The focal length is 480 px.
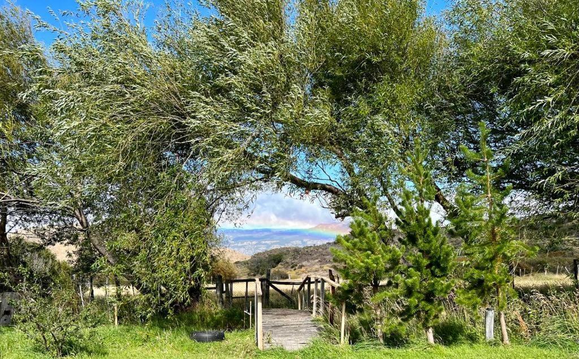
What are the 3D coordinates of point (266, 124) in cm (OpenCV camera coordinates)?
(-56, -132, 1157)

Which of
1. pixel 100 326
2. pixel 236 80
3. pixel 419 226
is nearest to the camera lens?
pixel 419 226

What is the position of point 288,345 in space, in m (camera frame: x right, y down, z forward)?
(-0.02, 3.52, 10.27)

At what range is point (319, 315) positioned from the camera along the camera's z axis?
13.1m

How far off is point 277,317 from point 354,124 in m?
6.03

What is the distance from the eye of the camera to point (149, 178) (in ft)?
39.7

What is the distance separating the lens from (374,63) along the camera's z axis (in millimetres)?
12258

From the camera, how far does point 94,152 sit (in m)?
11.5

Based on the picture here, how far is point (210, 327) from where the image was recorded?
44.2 feet

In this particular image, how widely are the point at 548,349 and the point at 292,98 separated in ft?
24.3

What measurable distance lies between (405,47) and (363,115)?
2.47 meters

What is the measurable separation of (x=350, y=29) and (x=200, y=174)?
509 centimetres

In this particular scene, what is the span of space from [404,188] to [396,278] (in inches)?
74.0

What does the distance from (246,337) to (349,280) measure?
138 inches

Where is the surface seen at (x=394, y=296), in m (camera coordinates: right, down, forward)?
(2.10, 2.33, 9.61)

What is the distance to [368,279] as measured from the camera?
9.52 metres

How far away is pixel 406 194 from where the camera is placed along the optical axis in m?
9.71

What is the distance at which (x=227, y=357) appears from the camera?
9812 mm

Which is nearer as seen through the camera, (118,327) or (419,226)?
(419,226)

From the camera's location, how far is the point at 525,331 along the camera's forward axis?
374 inches

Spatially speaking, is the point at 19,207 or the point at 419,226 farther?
the point at 19,207

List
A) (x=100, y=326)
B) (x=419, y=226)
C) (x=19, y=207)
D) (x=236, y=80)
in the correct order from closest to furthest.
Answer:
(x=419, y=226)
(x=236, y=80)
(x=100, y=326)
(x=19, y=207)

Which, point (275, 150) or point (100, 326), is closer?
point (275, 150)
